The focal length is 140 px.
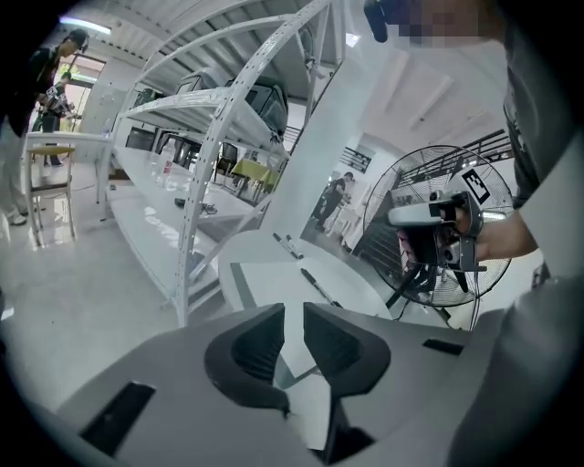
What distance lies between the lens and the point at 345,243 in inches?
112.50

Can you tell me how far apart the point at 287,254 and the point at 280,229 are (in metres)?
0.39

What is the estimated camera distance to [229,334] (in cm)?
6.1

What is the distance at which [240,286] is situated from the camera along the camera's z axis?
0.21m

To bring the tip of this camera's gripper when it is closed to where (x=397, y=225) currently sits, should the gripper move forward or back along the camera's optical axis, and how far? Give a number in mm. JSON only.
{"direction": "forward", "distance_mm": 56}

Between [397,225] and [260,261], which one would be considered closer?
[397,225]

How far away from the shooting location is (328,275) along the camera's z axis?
38.7cm

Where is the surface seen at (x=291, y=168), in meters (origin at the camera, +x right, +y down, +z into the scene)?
(0.000, -0.359, 0.689)

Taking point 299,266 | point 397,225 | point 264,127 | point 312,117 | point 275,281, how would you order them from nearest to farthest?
point 397,225, point 275,281, point 299,266, point 264,127, point 312,117

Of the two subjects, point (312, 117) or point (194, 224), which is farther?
point (312, 117)

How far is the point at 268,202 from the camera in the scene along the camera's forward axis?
80.9 cm

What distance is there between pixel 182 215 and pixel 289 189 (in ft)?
1.70

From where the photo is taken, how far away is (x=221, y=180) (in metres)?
2.90

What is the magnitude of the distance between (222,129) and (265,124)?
274mm

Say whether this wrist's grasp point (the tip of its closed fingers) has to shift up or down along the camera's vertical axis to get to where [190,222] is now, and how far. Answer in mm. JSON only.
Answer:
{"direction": "up", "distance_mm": 95}

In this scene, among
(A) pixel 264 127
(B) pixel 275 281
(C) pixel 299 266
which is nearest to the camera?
(B) pixel 275 281

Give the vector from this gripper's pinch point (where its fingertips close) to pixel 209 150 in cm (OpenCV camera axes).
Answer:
(-22.5, -28.1, 19.0)

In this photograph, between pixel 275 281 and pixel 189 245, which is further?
pixel 189 245

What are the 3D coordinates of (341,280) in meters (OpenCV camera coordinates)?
(0.157, 0.140, 0.408)

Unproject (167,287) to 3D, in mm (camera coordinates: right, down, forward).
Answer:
(-582, 244, 497)

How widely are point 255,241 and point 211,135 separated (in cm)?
31.7

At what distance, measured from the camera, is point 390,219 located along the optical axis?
17.1 centimetres

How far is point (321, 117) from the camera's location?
59.5 centimetres

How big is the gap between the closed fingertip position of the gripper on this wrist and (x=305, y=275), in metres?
0.21

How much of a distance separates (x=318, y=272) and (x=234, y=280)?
0.24 metres

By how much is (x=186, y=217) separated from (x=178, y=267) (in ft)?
0.69

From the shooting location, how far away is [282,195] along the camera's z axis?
73.1 cm
